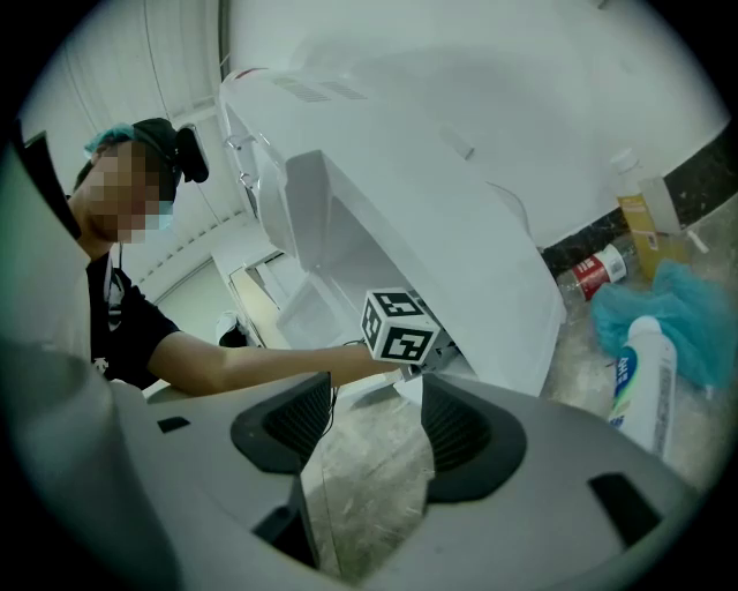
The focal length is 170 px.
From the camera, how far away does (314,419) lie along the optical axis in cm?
7.7

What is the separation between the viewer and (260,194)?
0.636ft

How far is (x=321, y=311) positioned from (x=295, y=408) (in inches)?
17.41

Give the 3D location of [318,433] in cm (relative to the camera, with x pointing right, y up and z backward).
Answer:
(-3.0, -8.1, -8.1)

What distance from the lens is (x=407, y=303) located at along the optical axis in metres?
0.227

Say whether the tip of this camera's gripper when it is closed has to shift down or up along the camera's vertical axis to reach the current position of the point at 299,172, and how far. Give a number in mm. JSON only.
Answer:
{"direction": "up", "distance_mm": 181}

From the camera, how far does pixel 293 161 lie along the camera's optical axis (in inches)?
5.71

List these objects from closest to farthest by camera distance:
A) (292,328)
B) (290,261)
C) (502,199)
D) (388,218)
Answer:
(388,218) < (502,199) < (292,328) < (290,261)

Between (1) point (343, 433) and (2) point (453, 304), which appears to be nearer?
(2) point (453, 304)

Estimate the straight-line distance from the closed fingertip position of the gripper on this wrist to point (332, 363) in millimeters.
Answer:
144

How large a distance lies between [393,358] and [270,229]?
28.2cm

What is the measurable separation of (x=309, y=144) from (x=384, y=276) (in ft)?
0.927

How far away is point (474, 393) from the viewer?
62 mm

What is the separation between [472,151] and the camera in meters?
0.270

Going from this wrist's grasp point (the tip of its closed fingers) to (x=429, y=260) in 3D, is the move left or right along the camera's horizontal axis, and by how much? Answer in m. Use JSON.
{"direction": "right", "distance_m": 0.059}

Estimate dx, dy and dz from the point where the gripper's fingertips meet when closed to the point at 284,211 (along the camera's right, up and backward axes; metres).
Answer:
(-0.117, 0.166, -0.114)

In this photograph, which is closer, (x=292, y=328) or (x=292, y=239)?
(x=292, y=239)

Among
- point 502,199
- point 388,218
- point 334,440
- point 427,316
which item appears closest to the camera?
point 388,218

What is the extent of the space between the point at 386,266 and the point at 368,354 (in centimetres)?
20.8

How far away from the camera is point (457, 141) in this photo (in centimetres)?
27.8

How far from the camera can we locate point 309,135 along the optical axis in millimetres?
155

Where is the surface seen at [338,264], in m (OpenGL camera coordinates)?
(-0.074, 0.060, -0.387)

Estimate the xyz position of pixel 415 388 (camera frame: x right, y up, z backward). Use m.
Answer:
(0.098, -0.214, -0.349)

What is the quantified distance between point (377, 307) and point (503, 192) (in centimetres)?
33.2

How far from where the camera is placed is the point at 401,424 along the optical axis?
325mm

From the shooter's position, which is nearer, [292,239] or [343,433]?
[292,239]

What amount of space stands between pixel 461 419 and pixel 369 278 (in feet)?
1.121
